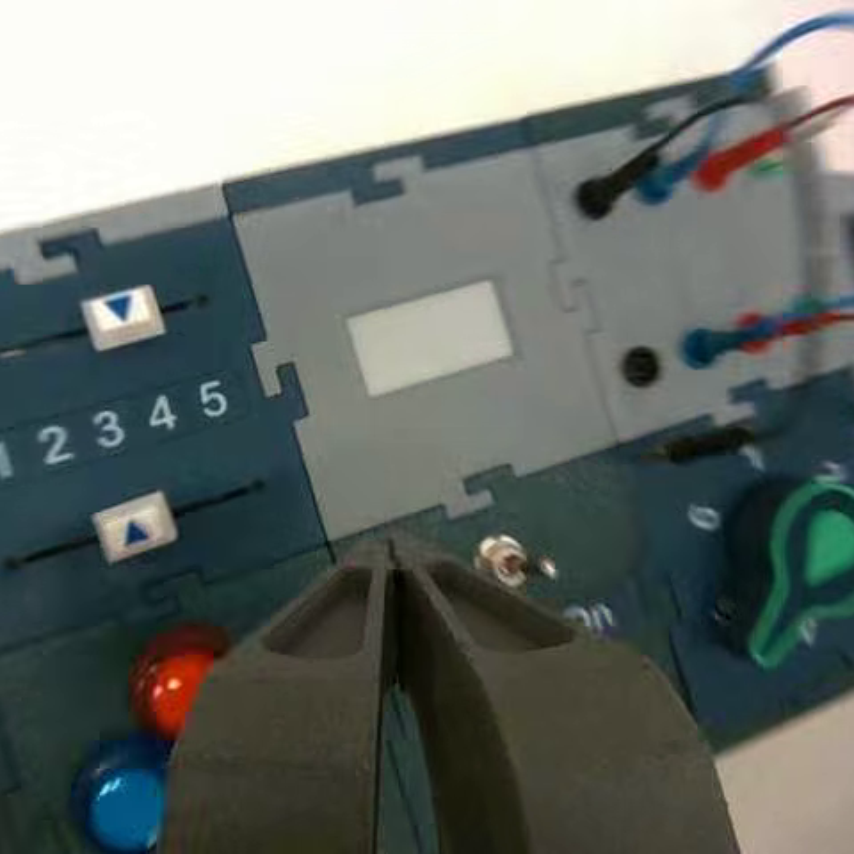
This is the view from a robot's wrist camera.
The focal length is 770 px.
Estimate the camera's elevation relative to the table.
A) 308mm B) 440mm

A)

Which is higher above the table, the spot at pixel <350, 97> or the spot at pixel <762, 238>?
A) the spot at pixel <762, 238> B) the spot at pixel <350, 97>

A)

